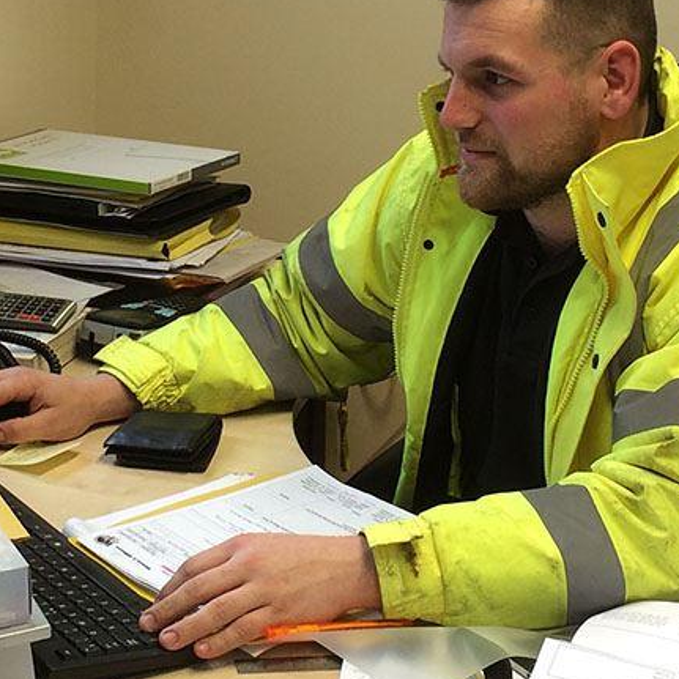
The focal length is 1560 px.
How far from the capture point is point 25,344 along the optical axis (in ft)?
6.54

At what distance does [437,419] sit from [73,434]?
1.46ft

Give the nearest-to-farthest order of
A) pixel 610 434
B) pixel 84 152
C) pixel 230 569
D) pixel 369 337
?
pixel 230 569 < pixel 610 434 < pixel 369 337 < pixel 84 152

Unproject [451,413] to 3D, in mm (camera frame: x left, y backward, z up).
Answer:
(-139, -1945, -92)

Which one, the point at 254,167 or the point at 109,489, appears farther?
the point at 254,167

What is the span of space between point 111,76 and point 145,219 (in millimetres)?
692

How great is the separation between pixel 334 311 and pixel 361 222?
117 millimetres

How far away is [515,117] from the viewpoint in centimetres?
173

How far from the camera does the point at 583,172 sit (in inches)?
62.7

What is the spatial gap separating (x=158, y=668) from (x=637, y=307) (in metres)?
0.62

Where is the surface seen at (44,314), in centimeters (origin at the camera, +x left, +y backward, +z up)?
(40, -209, 3)

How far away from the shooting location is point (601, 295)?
1.65 m

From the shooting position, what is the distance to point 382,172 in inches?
77.6

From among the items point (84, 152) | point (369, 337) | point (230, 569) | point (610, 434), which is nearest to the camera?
point (230, 569)

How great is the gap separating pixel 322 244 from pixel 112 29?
1049mm

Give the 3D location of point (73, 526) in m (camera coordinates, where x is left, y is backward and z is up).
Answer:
(0.27, -1.58, -0.19)

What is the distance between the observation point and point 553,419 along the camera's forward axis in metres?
1.70

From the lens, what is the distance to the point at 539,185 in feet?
5.73

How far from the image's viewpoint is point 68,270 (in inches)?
91.1

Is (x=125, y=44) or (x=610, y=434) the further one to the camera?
(x=125, y=44)

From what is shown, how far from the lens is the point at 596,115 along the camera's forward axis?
5.69 feet

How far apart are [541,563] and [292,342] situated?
646mm

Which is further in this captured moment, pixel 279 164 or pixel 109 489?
pixel 279 164
